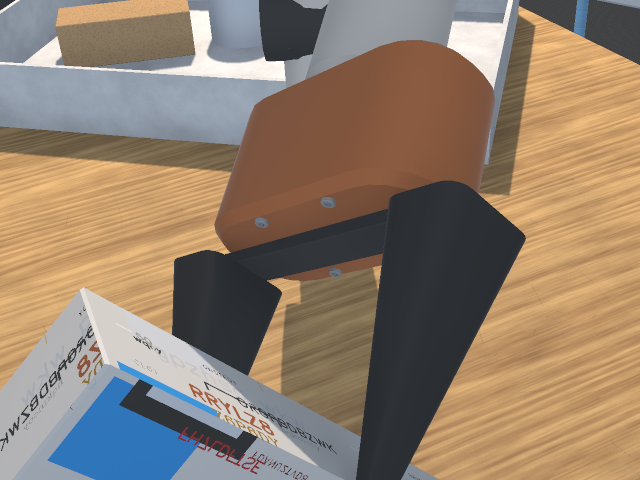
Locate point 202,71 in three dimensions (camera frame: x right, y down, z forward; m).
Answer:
(-0.141, -0.203, 1.078)

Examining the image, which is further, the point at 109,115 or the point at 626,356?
the point at 109,115

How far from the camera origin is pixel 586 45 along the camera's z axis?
108.9cm

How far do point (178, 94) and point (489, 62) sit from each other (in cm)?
37.8

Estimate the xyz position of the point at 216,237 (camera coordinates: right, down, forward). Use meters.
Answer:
(-0.091, -0.002, 0.789)

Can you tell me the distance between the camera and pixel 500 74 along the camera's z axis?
3.014 feet

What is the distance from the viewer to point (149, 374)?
213mm

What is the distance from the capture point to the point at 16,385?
23.0 cm

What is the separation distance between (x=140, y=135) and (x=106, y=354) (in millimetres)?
771

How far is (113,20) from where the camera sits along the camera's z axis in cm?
107.9

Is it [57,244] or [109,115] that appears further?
[109,115]

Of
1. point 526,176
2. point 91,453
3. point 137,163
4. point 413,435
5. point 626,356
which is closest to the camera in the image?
point 91,453

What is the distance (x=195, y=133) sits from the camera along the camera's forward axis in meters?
0.93

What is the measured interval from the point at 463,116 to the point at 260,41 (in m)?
0.87

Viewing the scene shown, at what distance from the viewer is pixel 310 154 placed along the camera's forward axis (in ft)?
1.01

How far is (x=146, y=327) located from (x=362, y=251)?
3.82 inches

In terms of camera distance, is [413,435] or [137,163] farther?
[137,163]

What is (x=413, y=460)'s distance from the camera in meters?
0.57

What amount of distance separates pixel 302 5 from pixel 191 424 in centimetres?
48.6

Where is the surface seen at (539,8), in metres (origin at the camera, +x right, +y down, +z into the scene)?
(0.725, -0.765, 2.964)

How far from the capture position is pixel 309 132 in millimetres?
317

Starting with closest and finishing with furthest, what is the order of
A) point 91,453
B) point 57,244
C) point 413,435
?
1. point 91,453
2. point 413,435
3. point 57,244

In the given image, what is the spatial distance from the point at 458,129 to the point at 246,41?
86.9cm
